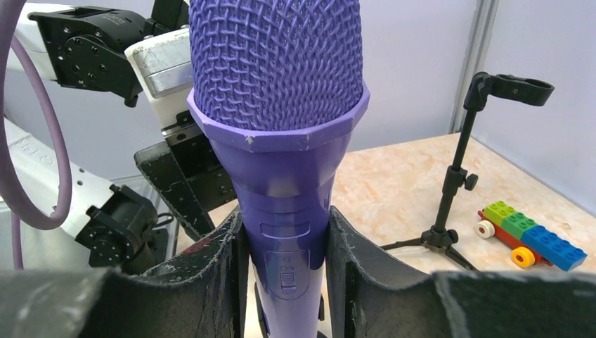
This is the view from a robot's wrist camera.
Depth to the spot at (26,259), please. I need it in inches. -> 20.5 in
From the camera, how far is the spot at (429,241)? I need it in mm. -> 455 mm
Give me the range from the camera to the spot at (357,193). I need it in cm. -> 60.9 cm
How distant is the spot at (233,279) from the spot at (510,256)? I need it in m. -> 0.515 m
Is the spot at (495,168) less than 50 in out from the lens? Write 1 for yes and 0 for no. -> 1
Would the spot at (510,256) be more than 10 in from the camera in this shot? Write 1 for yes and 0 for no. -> 1
